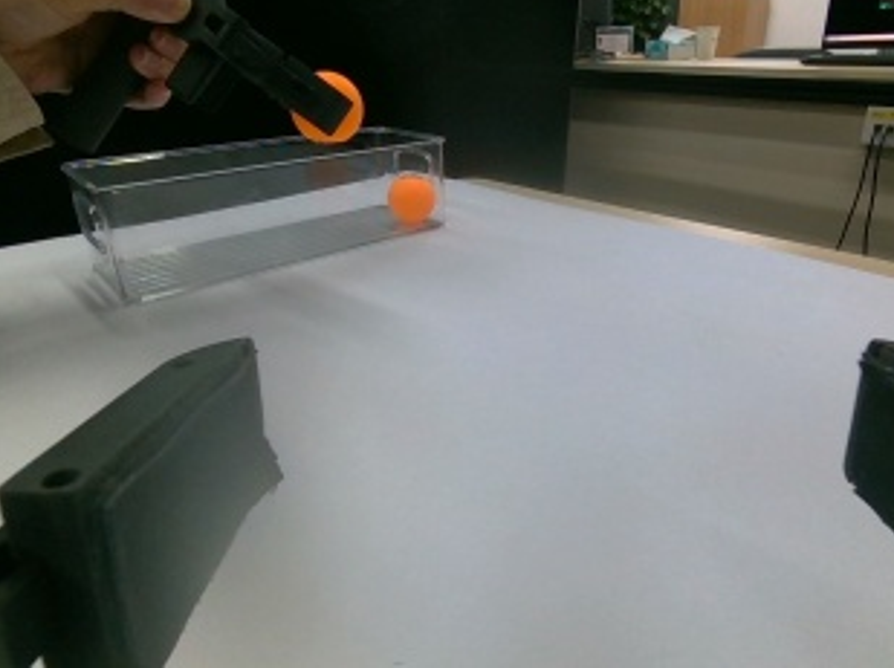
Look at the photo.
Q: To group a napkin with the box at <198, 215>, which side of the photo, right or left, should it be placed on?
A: left
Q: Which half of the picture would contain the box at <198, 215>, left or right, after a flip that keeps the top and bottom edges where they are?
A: right
